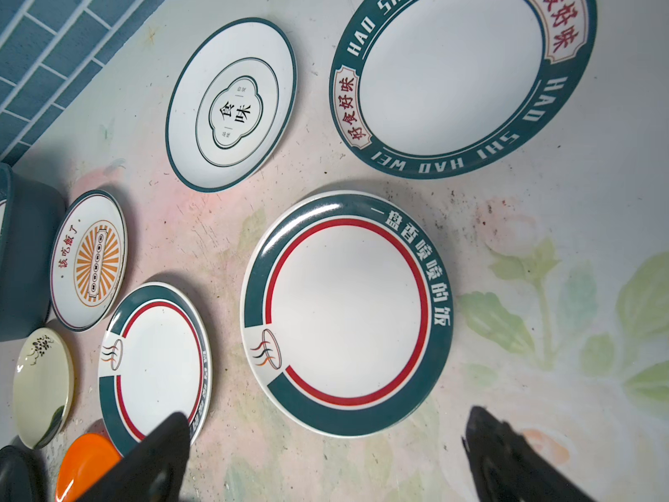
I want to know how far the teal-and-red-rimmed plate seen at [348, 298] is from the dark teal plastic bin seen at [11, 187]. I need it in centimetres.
Taking depth into account, the teal-and-red-rimmed plate seen at [348, 298] and the dark teal plastic bin seen at [11, 187] are 48.1 centimeters apart.

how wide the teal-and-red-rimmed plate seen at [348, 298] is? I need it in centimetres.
The teal-and-red-rimmed plate seen at [348, 298] has a width of 18.1 centimeters.

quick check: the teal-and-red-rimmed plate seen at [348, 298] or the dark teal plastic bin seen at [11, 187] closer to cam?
The teal-and-red-rimmed plate seen at [348, 298] and the dark teal plastic bin seen at [11, 187] differ in depth, and the closer of them is the teal-and-red-rimmed plate.

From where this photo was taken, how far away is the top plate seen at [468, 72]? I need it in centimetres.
Relative to the camera, the top plate seen at [468, 72] sits at a depth of 22.4 centimeters.

